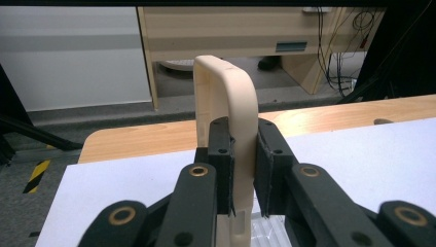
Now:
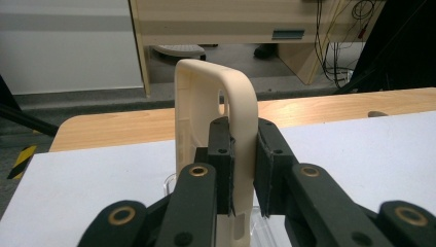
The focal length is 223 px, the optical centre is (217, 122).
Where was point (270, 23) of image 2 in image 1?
[273, 36]
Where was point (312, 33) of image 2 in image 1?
[314, 44]
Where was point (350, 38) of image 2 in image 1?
[352, 48]
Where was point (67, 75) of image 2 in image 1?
[79, 91]
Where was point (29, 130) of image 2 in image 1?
[43, 145]
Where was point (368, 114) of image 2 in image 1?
[374, 122]
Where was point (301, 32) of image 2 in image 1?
[304, 44]
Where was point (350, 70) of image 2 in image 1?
[353, 79]
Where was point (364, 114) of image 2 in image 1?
[370, 122]
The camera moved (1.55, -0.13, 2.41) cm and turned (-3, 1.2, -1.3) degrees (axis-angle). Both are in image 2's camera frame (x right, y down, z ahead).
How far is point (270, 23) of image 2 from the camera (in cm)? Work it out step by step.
In image 1: (273, 36)
Lens distortion: small
With the camera's turn undone = (273, 36) rotated by (3, -1.2, 1.3) degrees = (271, 24)
Disparity in x = 271 - 270 = 1 px, too small to triangulate
Depth by eye ≈ 131.4 cm
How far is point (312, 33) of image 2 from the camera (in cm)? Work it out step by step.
In image 1: (314, 44)
Lens distortion: small
With the camera's turn undone = (314, 44) rotated by (3, -1.2, 1.3) degrees = (312, 34)
Disparity in y = 34 - 33 = 1 px, too small to triangulate
Depth by eye ≈ 141.9 cm
